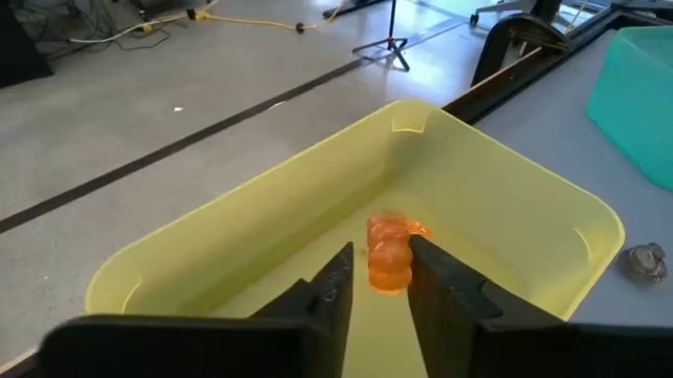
Input: Report the depth value at the yellow tray at (505, 158).
Output: 17.1 centimeters.
Input: What depth would a depth sensor at the camera report for pixel (217, 63)?
Output: 207.0 centimeters.
Input: When you look at this picture and think about how far things are from the camera, which would you say is nearer, pixel (43, 276) or pixel (238, 257)?
Output: Pixel (238, 257).
Input: Let me know the depth of pixel (460, 245).
Output: 20.8 centimeters.
Input: Depth estimate for pixel (140, 269), please.
Output: 13.6 centimeters.
Input: How far back from the lens is pixel (374, 79)?
Output: 197.6 centimeters.
Input: Guess how far pixel (552, 281) is from the lens.
Output: 17.3 centimeters.
